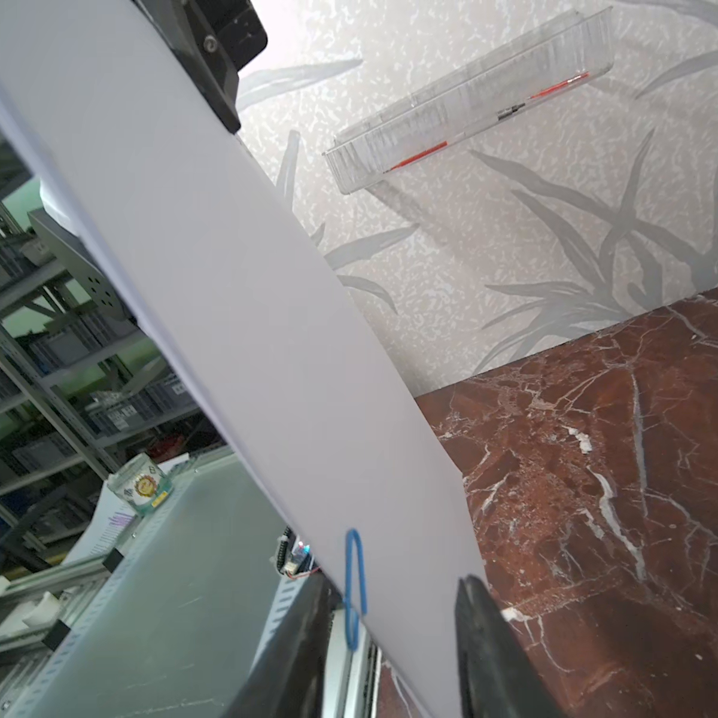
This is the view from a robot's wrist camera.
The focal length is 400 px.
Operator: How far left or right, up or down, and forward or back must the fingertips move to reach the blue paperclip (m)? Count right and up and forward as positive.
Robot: [-0.010, 0.005, 0.011]
